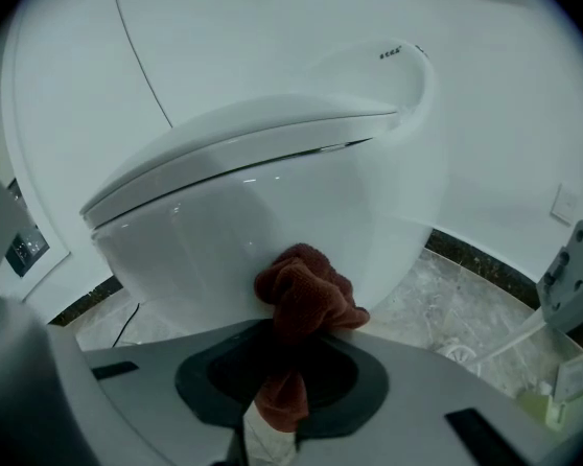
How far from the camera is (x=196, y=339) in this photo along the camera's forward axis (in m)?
0.060

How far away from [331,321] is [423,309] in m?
0.466

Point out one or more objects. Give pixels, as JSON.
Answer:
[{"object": "single toilet", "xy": [267, 207]}]

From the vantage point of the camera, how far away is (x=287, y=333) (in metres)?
0.083

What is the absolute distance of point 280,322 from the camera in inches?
3.33

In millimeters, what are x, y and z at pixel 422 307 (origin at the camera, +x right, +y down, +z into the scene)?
(381, 210, 351)

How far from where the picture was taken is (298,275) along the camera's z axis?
0.285 feet

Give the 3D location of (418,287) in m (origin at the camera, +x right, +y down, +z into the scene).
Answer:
(0.403, 0.168, 0.405)

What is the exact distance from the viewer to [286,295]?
0.086 m

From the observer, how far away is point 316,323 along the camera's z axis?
3.25 inches

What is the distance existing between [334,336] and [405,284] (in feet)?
1.656

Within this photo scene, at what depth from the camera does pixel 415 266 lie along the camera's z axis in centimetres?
47.2

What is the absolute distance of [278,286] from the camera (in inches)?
3.45
